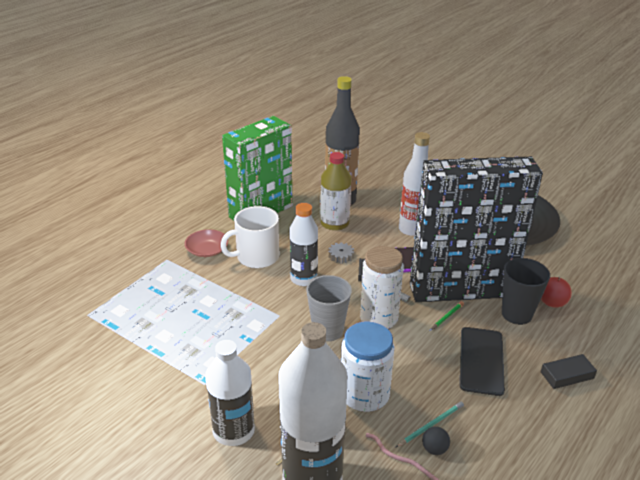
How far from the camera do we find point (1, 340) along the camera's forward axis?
125.6 cm

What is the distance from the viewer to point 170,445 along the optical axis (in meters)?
1.076

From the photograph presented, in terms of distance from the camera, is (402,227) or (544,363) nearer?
(544,363)

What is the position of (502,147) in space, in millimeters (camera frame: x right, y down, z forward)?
(489, -248, 1859)

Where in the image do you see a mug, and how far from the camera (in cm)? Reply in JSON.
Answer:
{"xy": [255, 242], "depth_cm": 139.4}

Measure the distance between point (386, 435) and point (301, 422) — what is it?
26.6 cm

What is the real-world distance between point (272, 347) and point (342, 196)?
0.399 metres

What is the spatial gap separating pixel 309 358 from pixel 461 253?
0.536m

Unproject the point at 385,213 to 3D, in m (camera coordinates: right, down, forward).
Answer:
(0.151, -0.061, 1.599)

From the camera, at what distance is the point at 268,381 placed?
1184mm

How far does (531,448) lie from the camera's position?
3.542 ft

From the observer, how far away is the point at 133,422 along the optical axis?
111.1 cm

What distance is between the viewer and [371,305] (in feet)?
4.111

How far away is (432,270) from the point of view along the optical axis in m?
1.306

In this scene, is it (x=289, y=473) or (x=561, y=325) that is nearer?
(x=289, y=473)

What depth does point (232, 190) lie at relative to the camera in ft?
4.969

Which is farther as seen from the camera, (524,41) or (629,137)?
(524,41)

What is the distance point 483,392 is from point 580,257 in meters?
0.471
